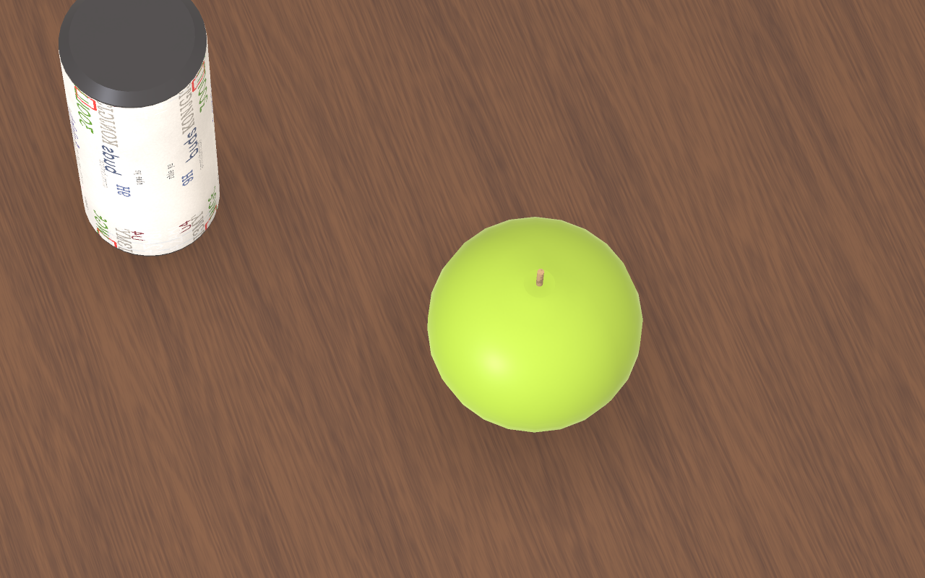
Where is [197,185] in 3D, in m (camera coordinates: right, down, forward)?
(-0.100, -0.039, 1.329)

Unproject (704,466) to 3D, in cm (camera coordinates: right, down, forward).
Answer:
(9.2, 6.7, 133.9)

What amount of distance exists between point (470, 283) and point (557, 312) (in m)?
0.035

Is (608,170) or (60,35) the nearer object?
(60,35)

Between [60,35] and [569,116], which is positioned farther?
[569,116]

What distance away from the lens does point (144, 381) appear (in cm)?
134.8

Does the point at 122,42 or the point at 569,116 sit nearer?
the point at 122,42

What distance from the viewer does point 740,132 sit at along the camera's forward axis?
1.399 metres

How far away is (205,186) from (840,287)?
0.250 metres

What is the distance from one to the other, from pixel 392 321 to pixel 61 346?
12.7 cm

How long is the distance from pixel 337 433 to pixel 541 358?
100 millimetres

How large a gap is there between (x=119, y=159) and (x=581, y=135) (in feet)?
0.666

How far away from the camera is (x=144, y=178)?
1.303m

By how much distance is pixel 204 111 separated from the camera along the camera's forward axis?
4.232 feet

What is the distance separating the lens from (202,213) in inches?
53.32

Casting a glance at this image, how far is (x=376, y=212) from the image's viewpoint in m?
1.380

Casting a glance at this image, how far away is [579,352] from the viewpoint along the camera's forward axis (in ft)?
4.221

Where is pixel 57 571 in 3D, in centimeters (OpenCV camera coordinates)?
(-15.1, 10.6, 131.5)

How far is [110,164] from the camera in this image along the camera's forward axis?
1.296m

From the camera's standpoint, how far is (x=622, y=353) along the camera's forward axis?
4.263ft

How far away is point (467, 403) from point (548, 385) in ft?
0.126
